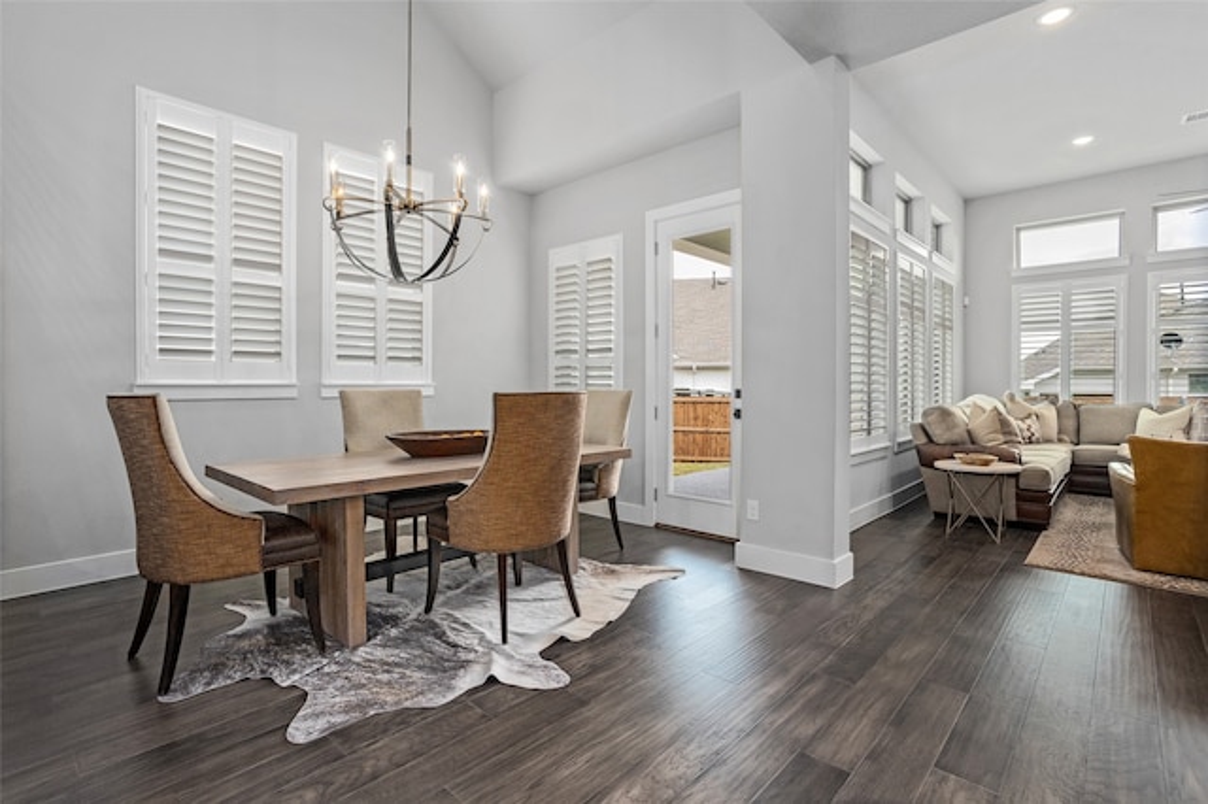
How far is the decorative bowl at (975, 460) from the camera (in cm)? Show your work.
Edges: (954, 458), (998, 460)
True span: about 32.7 cm
Apparent span = sqrt((998 - 954)^2 + (460 - 458)^2) = 44 px
Focal length: about 610 px
Distance = focal length * true span / apparent span = 610 * 32.7 / 44 = 453.3 cm
